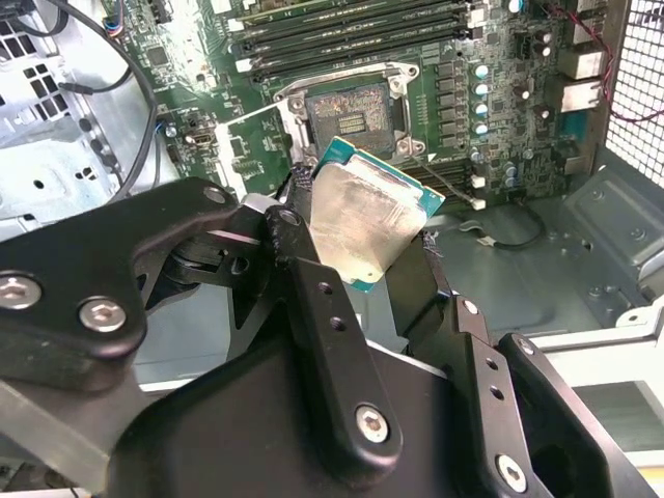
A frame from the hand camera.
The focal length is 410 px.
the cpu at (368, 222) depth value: 143 millimeters.
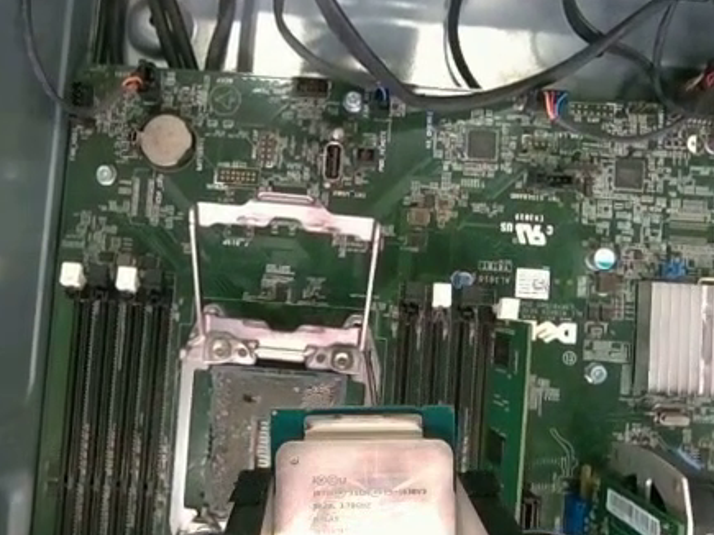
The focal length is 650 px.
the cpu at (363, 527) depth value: 154 millimeters.
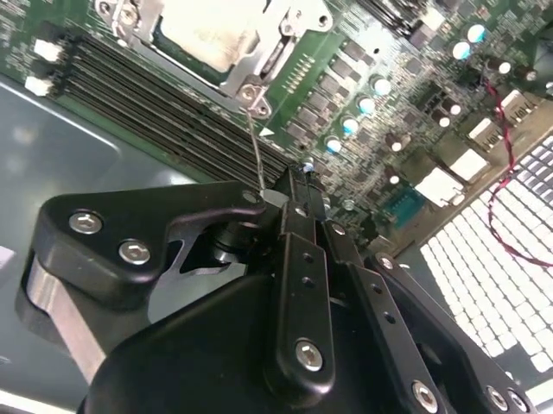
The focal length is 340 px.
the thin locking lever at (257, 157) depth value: 206 millimeters.
